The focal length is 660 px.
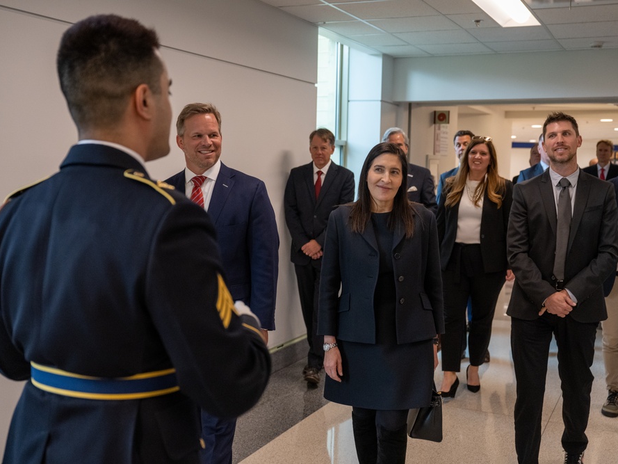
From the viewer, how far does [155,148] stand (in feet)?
4.29

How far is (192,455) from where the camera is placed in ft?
4.43

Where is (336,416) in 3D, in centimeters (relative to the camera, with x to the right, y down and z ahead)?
(18, 122, 440)

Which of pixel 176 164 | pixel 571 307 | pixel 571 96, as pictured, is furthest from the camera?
pixel 571 96

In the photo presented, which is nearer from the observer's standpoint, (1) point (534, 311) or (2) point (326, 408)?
(1) point (534, 311)

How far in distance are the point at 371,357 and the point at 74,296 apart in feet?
5.97

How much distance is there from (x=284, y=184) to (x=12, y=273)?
4.59 metres

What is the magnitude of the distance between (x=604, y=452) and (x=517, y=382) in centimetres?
95

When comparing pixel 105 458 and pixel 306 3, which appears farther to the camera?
pixel 306 3

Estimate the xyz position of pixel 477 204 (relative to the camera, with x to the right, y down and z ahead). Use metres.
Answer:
(1.20, -0.19, 4.69)

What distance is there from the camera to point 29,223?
49.3 inches

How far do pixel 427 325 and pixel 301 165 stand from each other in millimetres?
3153

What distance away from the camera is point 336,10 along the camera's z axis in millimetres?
5524

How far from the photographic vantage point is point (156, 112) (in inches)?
49.9

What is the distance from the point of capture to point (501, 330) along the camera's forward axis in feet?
22.8

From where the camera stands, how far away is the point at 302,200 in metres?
5.58

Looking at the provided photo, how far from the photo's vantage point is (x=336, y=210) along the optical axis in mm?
2975

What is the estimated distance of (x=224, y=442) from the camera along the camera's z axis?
2876 millimetres

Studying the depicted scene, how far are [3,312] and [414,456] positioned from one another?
2956 mm

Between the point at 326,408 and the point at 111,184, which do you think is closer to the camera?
the point at 111,184

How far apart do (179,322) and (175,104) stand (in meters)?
3.54

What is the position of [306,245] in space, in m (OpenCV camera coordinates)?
(-0.02, 0.11, 5.42)

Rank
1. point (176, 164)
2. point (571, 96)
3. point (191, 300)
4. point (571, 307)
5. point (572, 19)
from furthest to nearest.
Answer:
point (571, 96) > point (572, 19) > point (176, 164) > point (571, 307) > point (191, 300)
